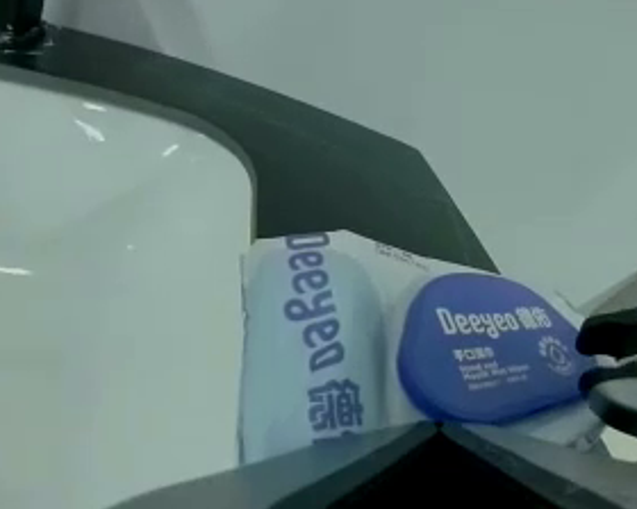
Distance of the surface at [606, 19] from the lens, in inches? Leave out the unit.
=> 10.5
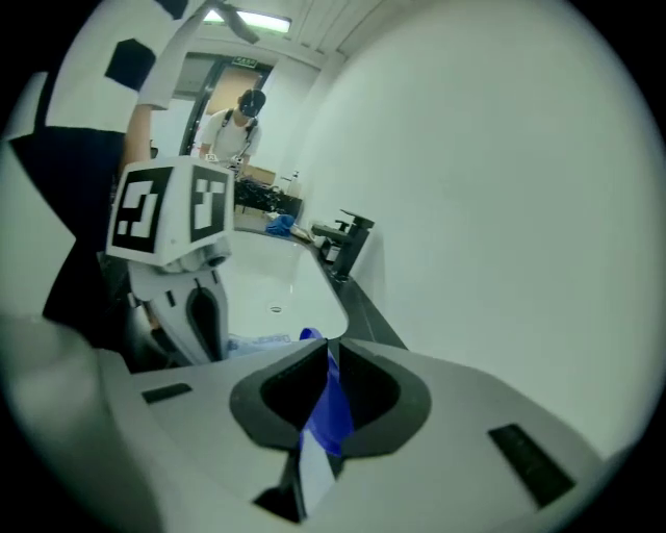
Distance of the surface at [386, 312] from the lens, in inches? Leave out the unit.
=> 13.9
